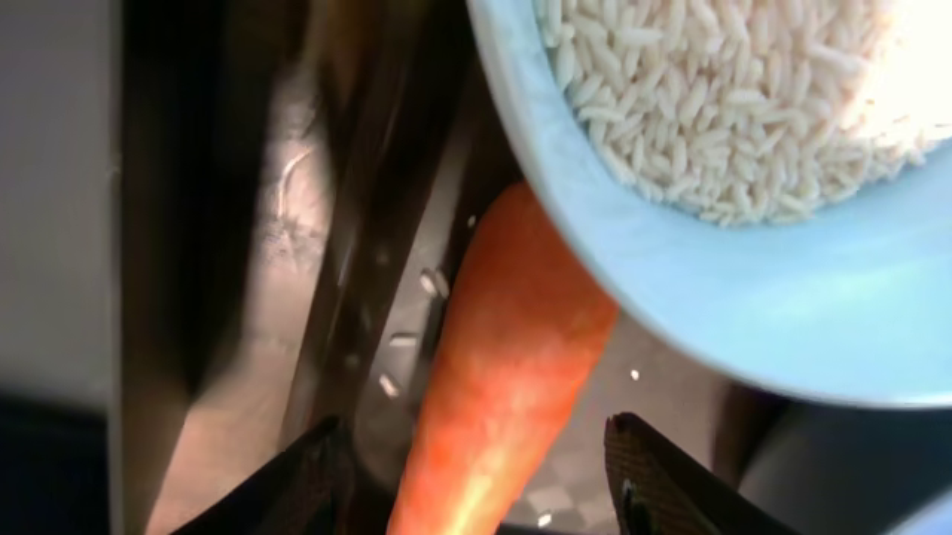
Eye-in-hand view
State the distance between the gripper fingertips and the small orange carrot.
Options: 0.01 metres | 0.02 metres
0.02 metres
